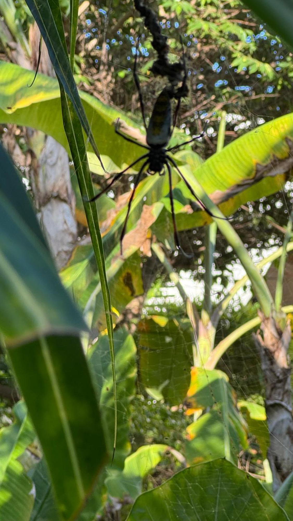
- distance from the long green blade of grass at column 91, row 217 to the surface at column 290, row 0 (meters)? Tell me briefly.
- 0.167 metres or so.
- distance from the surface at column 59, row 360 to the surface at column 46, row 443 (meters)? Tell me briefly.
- 0.040 metres or so.
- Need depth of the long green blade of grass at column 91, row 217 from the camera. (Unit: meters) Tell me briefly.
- Approximately 0.382 metres.
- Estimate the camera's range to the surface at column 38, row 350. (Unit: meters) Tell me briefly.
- 0.293 metres or so.
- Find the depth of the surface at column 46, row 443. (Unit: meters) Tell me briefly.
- 0.295 metres or so.
